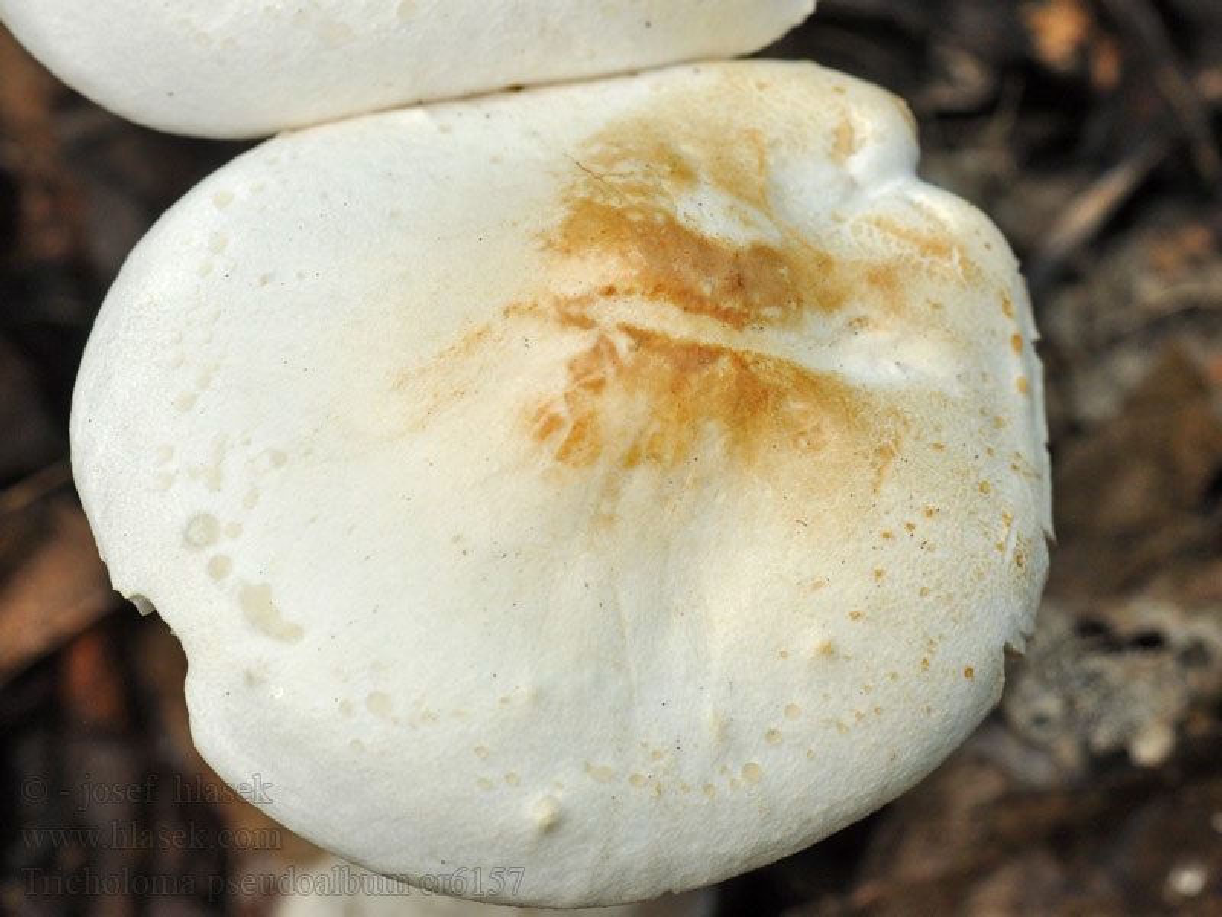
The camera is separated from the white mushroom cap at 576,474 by 126 millimetres.
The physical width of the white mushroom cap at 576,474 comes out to 80 millimetres.
